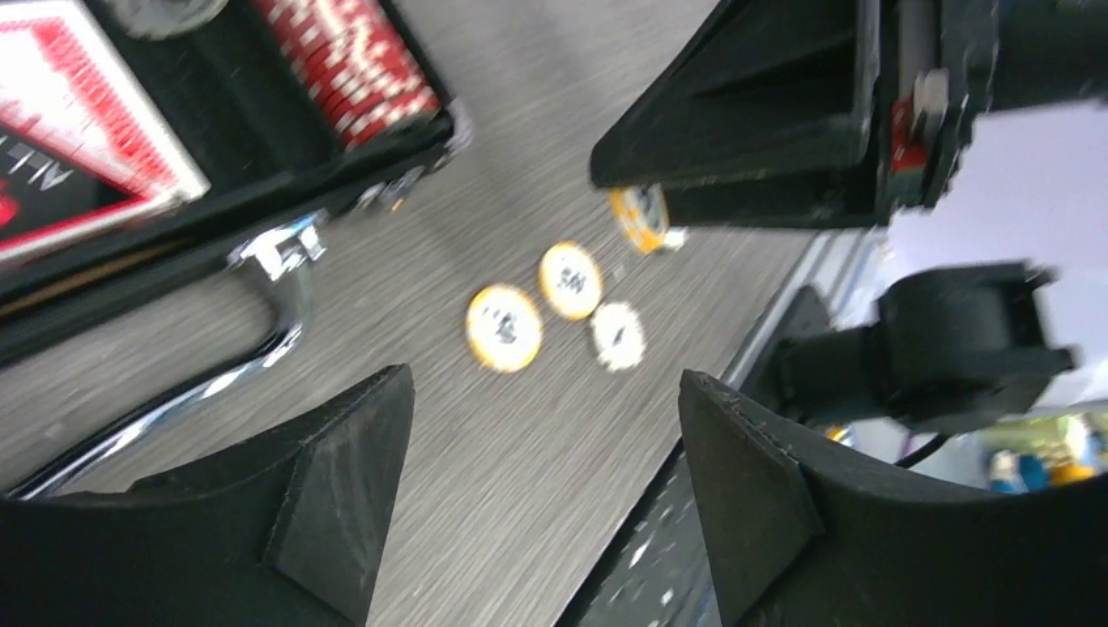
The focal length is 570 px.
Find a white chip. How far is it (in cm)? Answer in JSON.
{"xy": [617, 327], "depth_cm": 30.8}
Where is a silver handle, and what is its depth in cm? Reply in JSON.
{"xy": [275, 257], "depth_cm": 17.5}
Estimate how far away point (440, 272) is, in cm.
25.0
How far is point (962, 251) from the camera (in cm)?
57.9
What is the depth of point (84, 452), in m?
0.153
